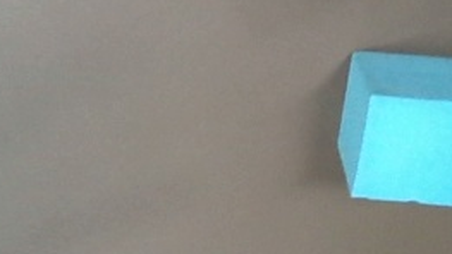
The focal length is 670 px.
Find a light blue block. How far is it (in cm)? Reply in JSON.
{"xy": [415, 131], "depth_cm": 32.3}
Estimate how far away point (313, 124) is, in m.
0.391
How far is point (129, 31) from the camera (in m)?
0.376
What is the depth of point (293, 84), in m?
0.381
